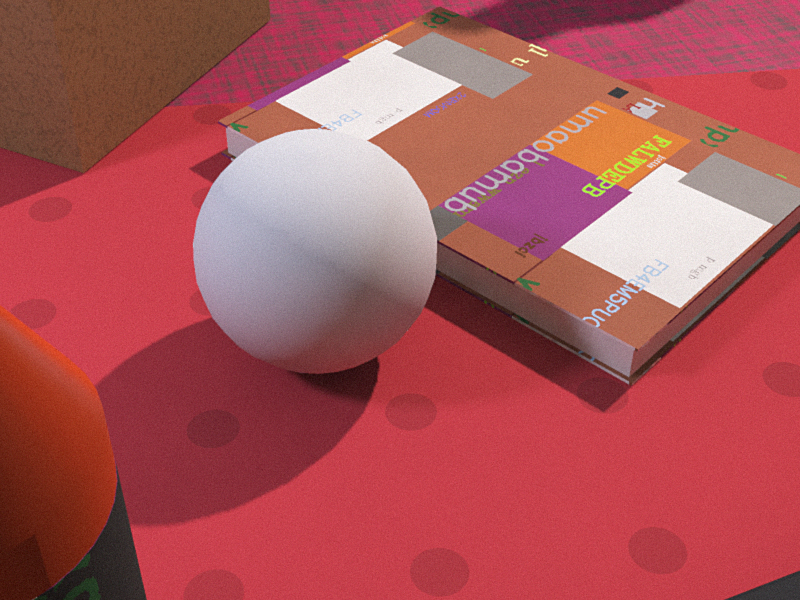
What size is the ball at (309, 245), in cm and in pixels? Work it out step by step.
Actual size ≈ 6.4 cm
Edges: (229, 165), (401, 337)
Size in the image = √((401 − 229)² + (337 − 165)²) = 243 px
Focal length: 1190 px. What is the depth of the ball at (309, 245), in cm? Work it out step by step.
Depth = focal length × actual size ÷ size in the image = 1190 × 6.4 ÷ 243 = 31.3 cm
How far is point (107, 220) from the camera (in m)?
0.394
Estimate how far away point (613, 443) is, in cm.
31.8
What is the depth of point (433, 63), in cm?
44.6
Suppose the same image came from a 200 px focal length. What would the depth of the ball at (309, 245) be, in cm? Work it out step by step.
Depth = focal length × actual size ÷ size in the image = 200 × 6.4 ÷ 243 = 5.3 cm
